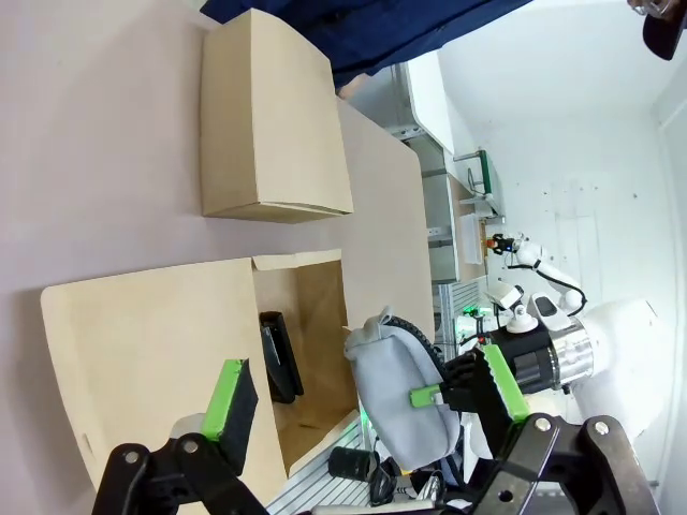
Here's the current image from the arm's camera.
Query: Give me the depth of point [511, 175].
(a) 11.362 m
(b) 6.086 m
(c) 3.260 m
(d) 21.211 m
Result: c
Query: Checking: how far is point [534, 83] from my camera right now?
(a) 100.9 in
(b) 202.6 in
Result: a
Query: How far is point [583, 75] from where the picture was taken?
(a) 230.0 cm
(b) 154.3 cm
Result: a
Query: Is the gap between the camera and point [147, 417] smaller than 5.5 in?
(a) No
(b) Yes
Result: a
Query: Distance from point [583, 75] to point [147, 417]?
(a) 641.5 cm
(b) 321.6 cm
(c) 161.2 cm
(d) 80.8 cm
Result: b
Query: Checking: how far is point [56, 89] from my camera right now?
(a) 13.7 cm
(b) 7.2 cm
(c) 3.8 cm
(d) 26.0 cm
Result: d
